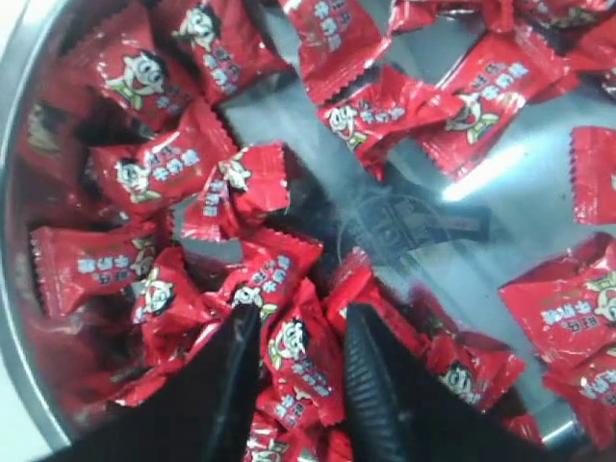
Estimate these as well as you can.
- pixel x=32, y=345 distance to camera (cm): 13.8
- camera depth of pixel x=251, y=309 (cm): 11.0
- pixel x=66, y=355 observed depth (cm): 14.7
- pixel x=595, y=76 depth value (cm): 13.1
